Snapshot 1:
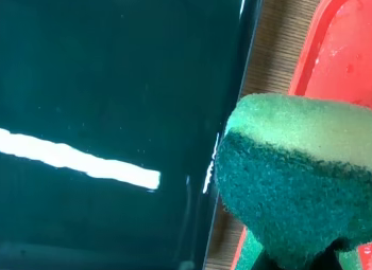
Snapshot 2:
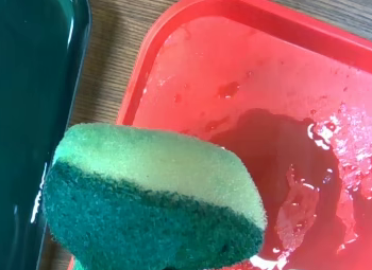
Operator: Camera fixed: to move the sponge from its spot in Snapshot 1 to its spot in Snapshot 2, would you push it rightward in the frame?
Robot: no
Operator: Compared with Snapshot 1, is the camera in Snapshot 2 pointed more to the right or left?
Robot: right
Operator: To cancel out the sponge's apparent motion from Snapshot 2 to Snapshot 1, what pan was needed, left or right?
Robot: right
